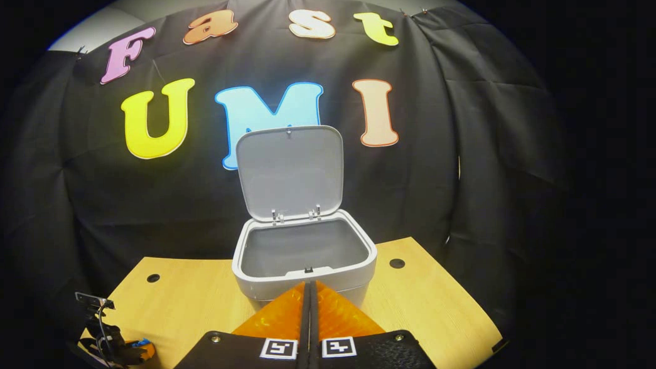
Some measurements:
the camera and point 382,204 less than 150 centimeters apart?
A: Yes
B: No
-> A
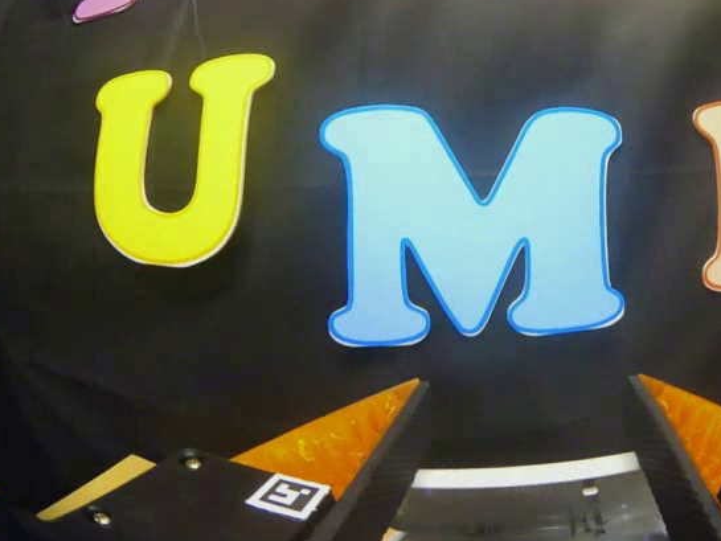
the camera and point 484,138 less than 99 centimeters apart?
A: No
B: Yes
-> B
